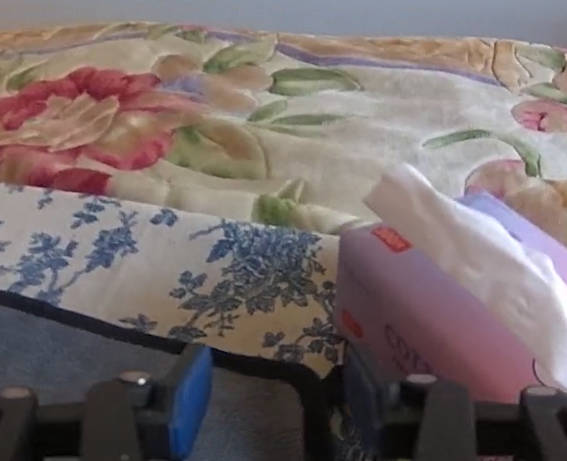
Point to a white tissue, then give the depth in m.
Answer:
[517, 289], 0.158 m

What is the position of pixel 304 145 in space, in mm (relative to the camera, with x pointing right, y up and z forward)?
(18, 72, 467)

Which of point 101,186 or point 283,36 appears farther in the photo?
point 283,36

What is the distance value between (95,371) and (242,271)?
0.337 ft

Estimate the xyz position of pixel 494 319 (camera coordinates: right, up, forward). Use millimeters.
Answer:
(70, -30, 173)

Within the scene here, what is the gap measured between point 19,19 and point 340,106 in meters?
1.48

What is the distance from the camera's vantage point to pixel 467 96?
0.54 meters

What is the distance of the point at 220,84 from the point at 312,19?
90.7cm

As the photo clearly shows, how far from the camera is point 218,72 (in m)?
0.61

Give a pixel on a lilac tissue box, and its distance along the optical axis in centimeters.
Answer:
(435,318), 18.8 centimeters

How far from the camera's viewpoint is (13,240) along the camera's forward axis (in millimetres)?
318

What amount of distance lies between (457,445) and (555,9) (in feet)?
4.78

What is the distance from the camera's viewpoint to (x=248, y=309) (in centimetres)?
27.5

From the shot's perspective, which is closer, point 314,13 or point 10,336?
point 10,336

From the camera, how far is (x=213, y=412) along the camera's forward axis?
20.2 centimetres

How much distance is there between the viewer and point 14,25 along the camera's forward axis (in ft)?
5.15

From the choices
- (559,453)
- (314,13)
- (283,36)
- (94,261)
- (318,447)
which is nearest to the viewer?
(559,453)

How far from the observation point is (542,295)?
6.07 inches

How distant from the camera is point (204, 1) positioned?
1415mm
